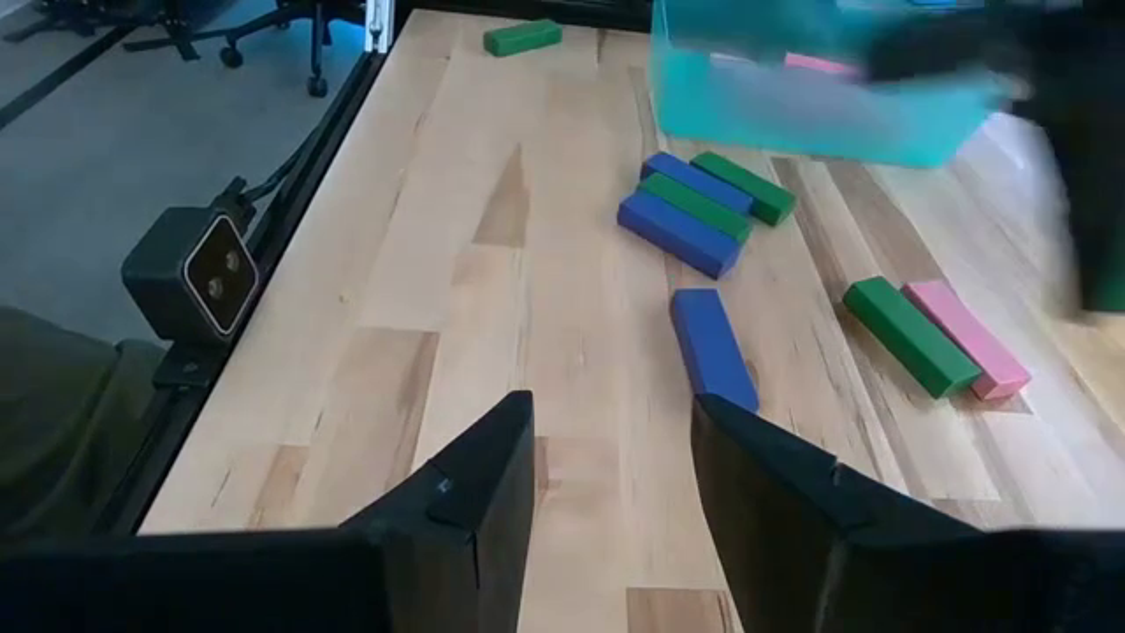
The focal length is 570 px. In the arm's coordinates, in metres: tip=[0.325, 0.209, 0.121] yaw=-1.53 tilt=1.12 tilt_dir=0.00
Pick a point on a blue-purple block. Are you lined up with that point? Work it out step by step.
Blue-purple block: pixel (661, 164)
Spot straight below the gripper: (577, 621)
Offset right in the image ~ 0.059 m
Offset up in the image ~ 0.281 m
Image right, in the arm's axes = (cos(yaw), sin(yaw)) = (cos(-1.53), sin(-1.53)) = (0.041, -0.999)
Image up, in the arm's axes = (-sin(yaw), cos(yaw)) = (0.999, 0.041)
Move = offset right * image right + offset up * image up = 0.059 * (0.041, -0.999) + 0.281 * (0.999, 0.041) = (0.283, -0.047) m
Goal = tip + move = (0.325, 0.209) + (0.283, -0.047) = (0.608, 0.162) m
Distance to move = sqrt(0.283**2 + (-0.047)**2) = 0.287 m
Lined up (within 0.02 m)? 0.287 >= 0.02, so no
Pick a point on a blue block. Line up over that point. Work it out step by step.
Blue block: pixel (709, 345)
Spot straight below the gripper: (577, 621)
Offset right in the image ~ 0.066 m
Offset up in the image ~ 0.125 m
Image right, in the arm's axes = (cos(yaw), sin(yaw)) = (cos(-1.53), sin(-1.53)) = (0.041, -0.999)
Image up, in the arm's axes = (-sin(yaw), cos(yaw)) = (0.999, 0.041)
Move = offset right * image right + offset up * image up = 0.066 * (0.041, -0.999) + 0.125 * (0.999, 0.041) = (0.128, -0.061) m
Goal = tip + move = (0.325, 0.209) + (0.128, -0.061) = (0.453, 0.148) m
Distance to move = sqrt(0.128**2 + (-0.061)**2) = 0.142 m
Lined up before the move (within 0.02 m)? 0.142 >= 0.02, so no
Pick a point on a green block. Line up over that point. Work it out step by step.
Green block: pixel (900, 326)
Spot straight below the gripper: (577, 621)
Offset right in the image ~ 0.176 m
Offset up in the image ~ 0.147 m
Image right, in the arm's axes = (cos(yaw), sin(yaw)) = (cos(-1.53), sin(-1.53)) = (0.041, -0.999)
Image up, in the arm's axes = (-sin(yaw), cos(yaw)) = (0.999, 0.041)
Move = offset right * image right + offset up * image up = 0.176 * (0.041, -0.999) + 0.147 * (0.999, 0.041) = (0.154, -0.170) m
Goal = tip + move = (0.325, 0.209) + (0.154, -0.170) = (0.479, 0.039) m
Distance to move = sqrt(0.154**2 + (-0.170)**2) = 0.229 m
Lined up before the move (within 0.02 m)? 0.229 >= 0.02, so no
